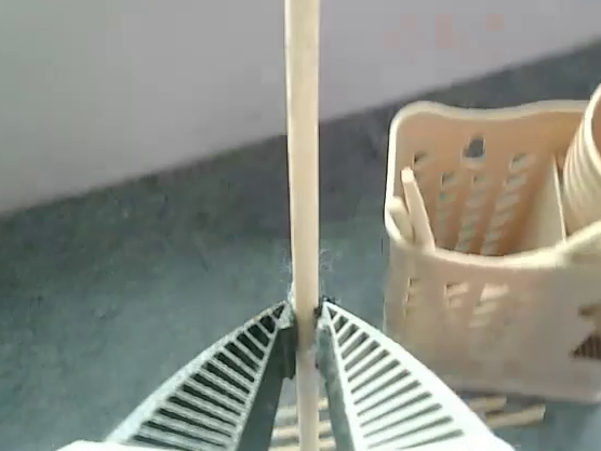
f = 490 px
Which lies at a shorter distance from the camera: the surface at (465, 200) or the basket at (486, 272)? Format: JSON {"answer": "basket at (486, 272)"}
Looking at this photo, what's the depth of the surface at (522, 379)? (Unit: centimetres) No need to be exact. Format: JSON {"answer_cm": 29}
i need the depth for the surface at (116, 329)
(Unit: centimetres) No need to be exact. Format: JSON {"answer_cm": 36}
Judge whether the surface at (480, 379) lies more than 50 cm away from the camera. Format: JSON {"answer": false}
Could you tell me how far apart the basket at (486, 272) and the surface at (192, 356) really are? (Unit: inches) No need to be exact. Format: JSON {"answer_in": 9}
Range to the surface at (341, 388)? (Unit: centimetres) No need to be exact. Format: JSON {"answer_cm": 10}
